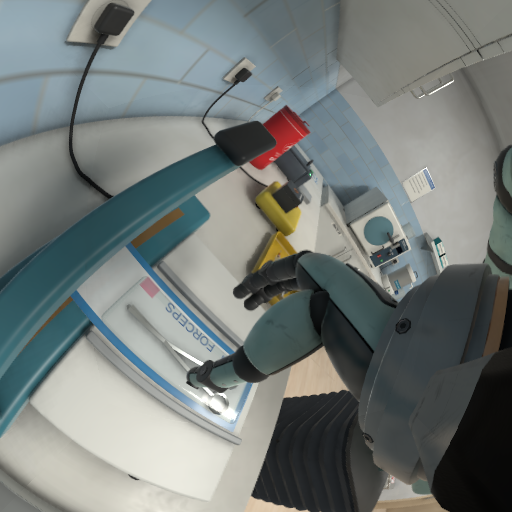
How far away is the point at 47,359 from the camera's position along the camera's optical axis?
0.293ft

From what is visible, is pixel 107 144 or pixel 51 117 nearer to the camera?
pixel 51 117

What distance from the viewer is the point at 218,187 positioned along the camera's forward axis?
45.8 cm

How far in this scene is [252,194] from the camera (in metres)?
0.566

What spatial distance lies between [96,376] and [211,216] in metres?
0.328

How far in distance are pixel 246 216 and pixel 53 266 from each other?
433 mm

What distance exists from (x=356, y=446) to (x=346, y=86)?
2153 millimetres

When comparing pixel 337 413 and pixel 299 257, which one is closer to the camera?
pixel 299 257

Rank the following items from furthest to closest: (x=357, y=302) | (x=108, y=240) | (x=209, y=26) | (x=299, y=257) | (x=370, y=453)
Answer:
(x=370, y=453), (x=209, y=26), (x=299, y=257), (x=108, y=240), (x=357, y=302)

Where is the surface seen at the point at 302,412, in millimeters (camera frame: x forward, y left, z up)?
(512, -135, -455)

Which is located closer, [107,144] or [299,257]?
[299,257]

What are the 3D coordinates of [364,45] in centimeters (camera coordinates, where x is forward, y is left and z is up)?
(38.9, -33.7, 65.4)

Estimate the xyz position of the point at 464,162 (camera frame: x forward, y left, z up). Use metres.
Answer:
(1.232, -1.944, 0.872)

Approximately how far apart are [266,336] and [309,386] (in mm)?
2055

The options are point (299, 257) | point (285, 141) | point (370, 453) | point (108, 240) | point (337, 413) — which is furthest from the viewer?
point (285, 141)

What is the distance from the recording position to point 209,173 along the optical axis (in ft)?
0.495

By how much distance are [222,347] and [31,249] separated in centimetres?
23.5

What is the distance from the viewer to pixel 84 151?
23.1 centimetres

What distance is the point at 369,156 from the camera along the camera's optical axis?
5.211 feet

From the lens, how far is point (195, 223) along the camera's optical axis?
270 millimetres

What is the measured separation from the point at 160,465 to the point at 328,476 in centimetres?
39.8

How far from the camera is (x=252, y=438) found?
0.230 m

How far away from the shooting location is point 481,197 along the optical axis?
4.234 feet
